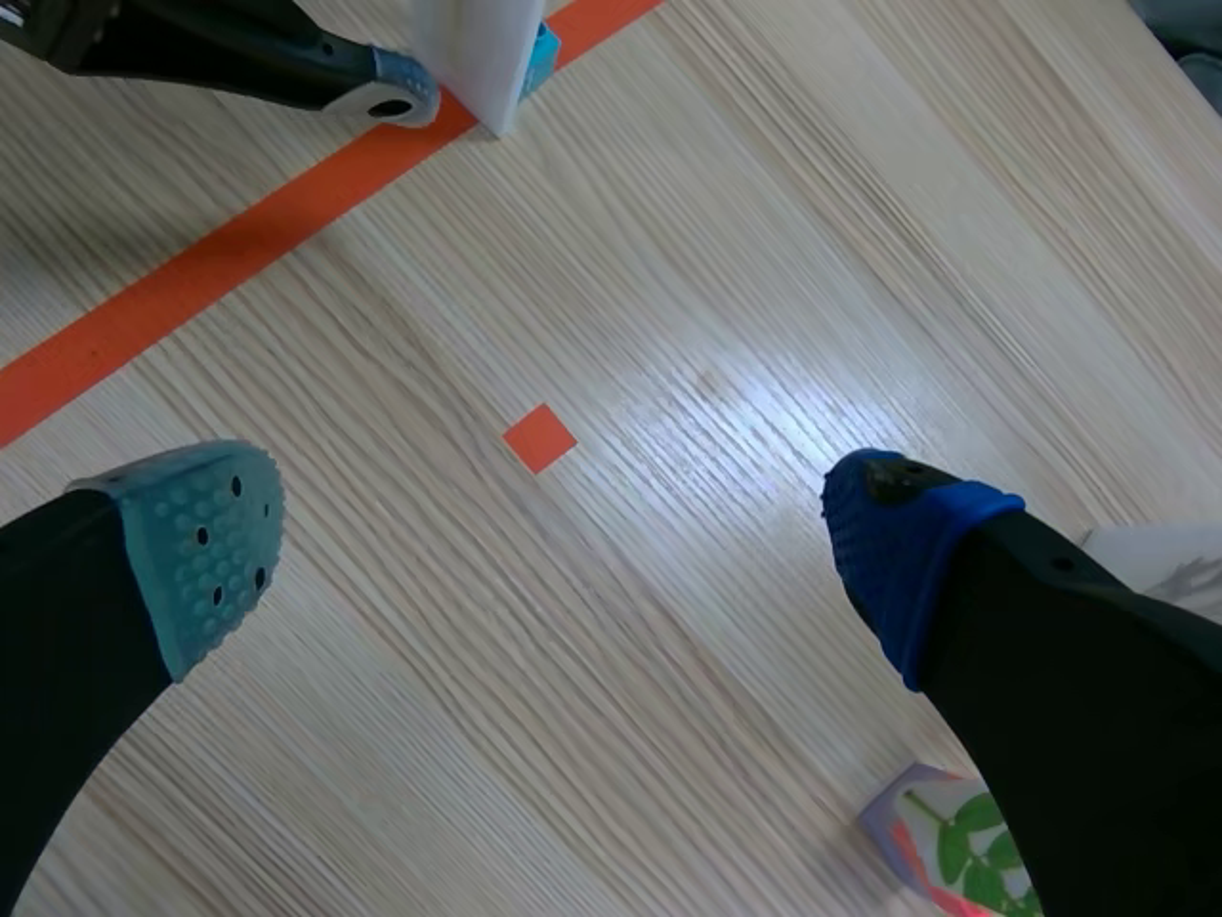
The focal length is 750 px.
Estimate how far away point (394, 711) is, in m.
0.244
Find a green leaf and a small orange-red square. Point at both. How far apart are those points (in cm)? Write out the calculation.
Green leaf: at (951, 839), depth ≈ 24.1 cm
Small orange-red square: at (537, 438), depth ≈ 27.0 cm
Difference in the image plane ≈ 19.1 cm
Depth difference = 27.0 - 24.1 = 2.9 cm
Distance = √(difference in the image plane² + depth difference²) = √(19.1² + 2.9²) = 19.3 cm
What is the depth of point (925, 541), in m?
0.092
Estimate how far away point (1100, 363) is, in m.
0.344
